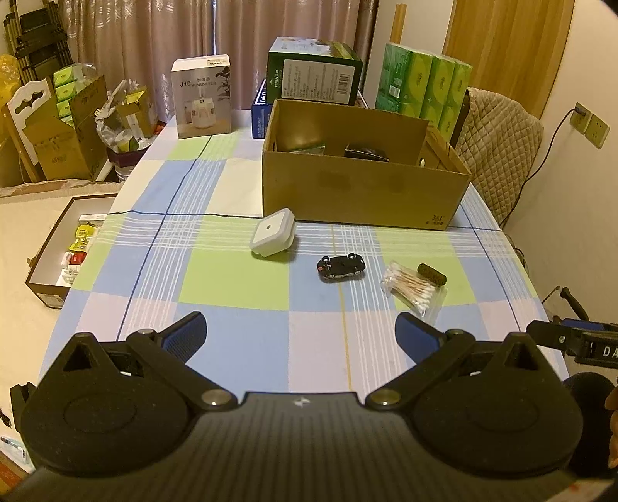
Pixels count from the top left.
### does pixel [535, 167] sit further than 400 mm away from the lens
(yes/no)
Yes.

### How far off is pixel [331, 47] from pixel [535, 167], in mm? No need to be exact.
Taking depth into account, pixel [535, 167] and pixel [331, 47] are 865 mm apart.

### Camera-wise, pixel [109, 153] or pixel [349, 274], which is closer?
In this photo, of pixel [109, 153] and pixel [349, 274], the one closer to the camera is pixel [349, 274].

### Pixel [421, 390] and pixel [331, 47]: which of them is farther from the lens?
Out of pixel [421, 390] and pixel [331, 47], the one further from the camera is pixel [331, 47].

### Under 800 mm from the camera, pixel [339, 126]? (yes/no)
Yes.

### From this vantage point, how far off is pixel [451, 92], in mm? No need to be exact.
The camera's distance to pixel [451, 92] comes out to 599 mm.

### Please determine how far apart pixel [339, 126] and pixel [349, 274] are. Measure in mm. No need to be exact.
The distance from pixel [339, 126] to pixel [349, 274] is 328 mm.

